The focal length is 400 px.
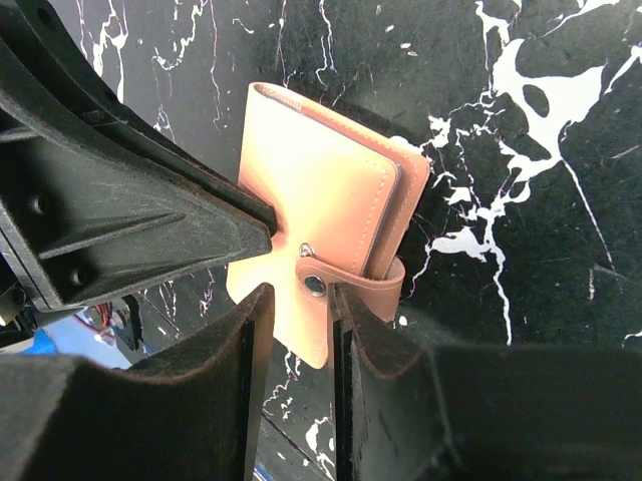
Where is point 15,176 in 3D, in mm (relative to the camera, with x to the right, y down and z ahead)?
(-98, -22, 124)

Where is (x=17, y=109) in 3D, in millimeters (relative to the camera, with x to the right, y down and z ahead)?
(-86, -38, 110)

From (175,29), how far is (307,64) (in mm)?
86

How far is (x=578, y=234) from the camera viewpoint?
0.364 ft

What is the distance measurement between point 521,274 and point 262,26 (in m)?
0.133

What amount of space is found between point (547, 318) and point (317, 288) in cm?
8.1

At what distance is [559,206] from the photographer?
0.366ft

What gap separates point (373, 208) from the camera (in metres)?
0.131

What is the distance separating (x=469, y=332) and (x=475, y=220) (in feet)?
0.142

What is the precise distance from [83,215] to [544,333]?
16.2 centimetres

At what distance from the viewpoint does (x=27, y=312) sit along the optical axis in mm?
365

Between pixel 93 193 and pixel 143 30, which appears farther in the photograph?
pixel 143 30

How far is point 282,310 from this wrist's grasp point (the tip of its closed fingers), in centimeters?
3.3

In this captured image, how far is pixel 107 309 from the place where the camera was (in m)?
0.404

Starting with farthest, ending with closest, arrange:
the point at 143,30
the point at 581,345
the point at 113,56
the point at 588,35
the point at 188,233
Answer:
the point at 113,56
the point at 143,30
the point at 188,233
the point at 581,345
the point at 588,35

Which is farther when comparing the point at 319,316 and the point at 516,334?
the point at 319,316

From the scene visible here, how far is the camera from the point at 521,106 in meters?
0.109

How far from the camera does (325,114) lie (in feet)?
0.471

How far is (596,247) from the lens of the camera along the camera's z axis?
10.9 cm

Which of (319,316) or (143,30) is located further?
(143,30)

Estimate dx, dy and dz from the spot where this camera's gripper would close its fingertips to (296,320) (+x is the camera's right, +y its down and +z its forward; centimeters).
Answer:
(-0.3, 1.7, 2.5)

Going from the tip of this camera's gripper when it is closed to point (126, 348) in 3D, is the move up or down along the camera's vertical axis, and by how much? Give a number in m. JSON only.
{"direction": "down", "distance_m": 0.097}

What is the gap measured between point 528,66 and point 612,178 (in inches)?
1.45

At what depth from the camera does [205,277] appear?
0.845 ft

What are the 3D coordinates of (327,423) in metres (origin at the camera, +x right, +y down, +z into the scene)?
(0.003, 0.103, 0.226)

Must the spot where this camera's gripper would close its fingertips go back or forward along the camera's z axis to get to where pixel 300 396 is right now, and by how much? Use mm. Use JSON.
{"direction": "forward", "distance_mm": 86}

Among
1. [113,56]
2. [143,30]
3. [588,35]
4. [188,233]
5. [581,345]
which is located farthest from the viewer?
[113,56]
